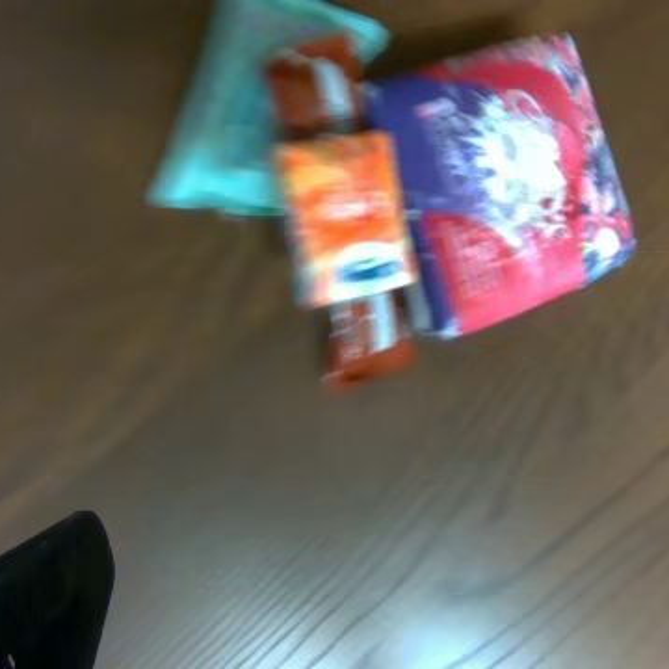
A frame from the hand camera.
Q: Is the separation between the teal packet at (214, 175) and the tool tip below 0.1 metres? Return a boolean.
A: False
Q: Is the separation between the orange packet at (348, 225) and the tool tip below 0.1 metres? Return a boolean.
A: False
